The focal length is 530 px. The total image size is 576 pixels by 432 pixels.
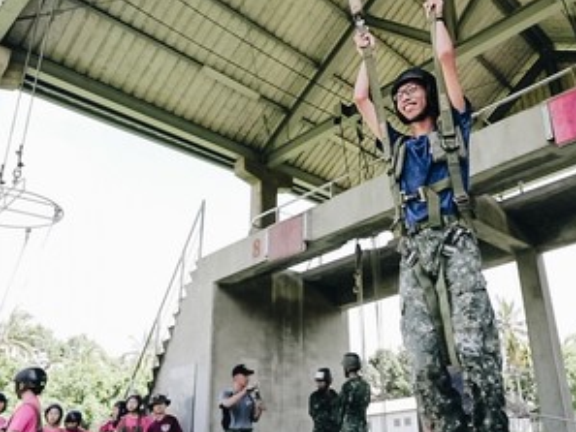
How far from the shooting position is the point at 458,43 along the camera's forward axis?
10099 millimetres

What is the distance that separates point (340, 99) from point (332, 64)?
1.17m

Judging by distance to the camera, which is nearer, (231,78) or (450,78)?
(450,78)

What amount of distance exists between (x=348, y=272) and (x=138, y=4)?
6.26 metres

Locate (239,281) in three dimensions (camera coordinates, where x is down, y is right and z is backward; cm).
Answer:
(116, -78, -955)

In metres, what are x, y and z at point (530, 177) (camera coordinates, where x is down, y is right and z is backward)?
(-0.49, 3.01, -6.10)

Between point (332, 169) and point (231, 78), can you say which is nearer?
point (231, 78)

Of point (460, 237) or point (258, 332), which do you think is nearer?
point (460, 237)

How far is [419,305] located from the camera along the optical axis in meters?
2.50

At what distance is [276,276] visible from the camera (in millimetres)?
10455

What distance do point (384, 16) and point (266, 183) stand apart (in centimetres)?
488

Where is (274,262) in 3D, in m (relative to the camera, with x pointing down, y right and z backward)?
(0.73, -0.16, -8.38)

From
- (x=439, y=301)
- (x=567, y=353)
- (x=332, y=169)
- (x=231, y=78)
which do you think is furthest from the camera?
(x=567, y=353)

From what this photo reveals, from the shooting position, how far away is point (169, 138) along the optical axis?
505 inches

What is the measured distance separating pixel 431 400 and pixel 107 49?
10.2 m

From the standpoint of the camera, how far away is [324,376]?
7353 mm

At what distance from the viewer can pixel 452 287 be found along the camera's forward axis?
7.74 feet

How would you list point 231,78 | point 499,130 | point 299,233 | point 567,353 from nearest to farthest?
1. point 499,130
2. point 299,233
3. point 231,78
4. point 567,353

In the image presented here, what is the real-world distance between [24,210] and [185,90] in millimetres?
5074

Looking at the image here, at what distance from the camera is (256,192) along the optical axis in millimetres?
13421

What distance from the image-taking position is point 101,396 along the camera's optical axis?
28852 millimetres

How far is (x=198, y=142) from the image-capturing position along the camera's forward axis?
1288 centimetres

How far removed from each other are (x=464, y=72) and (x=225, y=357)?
919 centimetres
